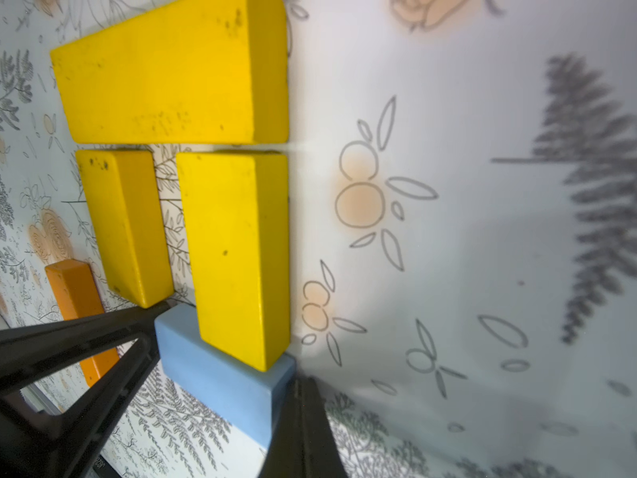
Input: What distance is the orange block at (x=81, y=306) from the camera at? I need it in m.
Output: roughly 0.151 m
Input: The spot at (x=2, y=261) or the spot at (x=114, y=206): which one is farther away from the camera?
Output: the spot at (x=2, y=261)
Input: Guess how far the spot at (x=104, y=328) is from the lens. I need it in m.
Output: roughly 0.099 m
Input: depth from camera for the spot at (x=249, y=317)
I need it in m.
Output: roughly 0.077 m
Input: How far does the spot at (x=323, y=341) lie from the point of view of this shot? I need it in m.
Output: roughly 0.088 m
